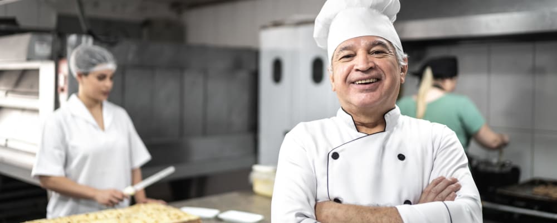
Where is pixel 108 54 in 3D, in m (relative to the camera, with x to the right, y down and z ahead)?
(-0.76, -0.25, 2.19)

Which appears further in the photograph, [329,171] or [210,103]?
[210,103]

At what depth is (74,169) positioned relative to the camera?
2.04m

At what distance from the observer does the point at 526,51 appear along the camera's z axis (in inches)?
105

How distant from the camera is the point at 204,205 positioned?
200 cm

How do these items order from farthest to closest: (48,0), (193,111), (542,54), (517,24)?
1. (48,0)
2. (193,111)
3. (542,54)
4. (517,24)

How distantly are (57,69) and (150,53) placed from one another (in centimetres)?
76

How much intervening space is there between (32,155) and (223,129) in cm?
160

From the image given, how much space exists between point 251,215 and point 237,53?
1.89 metres

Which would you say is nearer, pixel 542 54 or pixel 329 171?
pixel 329 171

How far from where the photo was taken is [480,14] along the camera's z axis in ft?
7.56

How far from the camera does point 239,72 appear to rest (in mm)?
3555

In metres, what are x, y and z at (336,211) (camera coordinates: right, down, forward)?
(0.13, 0.23, 1.11)

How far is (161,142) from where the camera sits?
10.1ft

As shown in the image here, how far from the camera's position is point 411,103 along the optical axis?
219cm

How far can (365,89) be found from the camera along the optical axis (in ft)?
3.55

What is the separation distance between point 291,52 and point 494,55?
1260 mm

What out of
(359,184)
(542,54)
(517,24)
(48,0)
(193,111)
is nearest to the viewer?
(359,184)

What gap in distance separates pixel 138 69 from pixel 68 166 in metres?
1.00

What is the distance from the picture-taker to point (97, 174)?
209cm

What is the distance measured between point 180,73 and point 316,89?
34.9 inches

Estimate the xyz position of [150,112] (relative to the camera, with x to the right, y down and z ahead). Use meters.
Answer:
(-0.78, 0.01, 3.01)

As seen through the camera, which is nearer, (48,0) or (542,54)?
(542,54)
